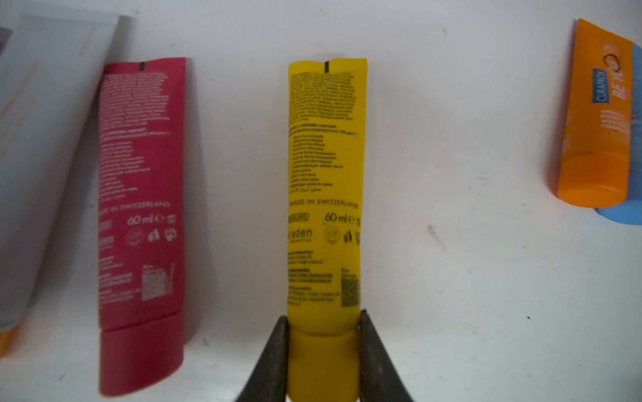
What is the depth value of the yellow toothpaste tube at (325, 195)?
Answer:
3.6 in
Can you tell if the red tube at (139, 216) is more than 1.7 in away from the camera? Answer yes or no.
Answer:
yes
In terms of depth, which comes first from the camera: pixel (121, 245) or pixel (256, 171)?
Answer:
pixel (121, 245)
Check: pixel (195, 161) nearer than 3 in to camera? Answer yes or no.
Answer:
no
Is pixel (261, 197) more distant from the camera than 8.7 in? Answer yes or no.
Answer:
no
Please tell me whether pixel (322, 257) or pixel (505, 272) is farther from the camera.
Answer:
pixel (505, 272)
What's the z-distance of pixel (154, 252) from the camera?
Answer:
3.9 in
